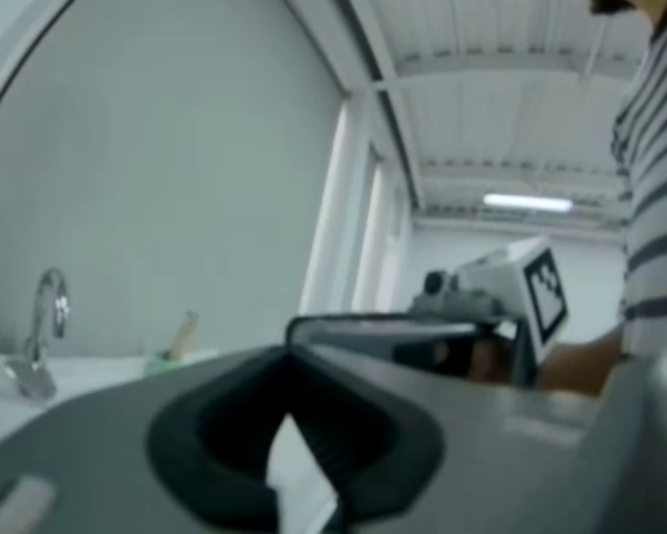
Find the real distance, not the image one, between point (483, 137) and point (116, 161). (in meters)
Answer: 3.01m.
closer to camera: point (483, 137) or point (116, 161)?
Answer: Point (116, 161).
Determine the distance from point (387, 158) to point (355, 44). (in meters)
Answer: 1.30m.
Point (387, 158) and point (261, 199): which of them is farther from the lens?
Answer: Point (387, 158).
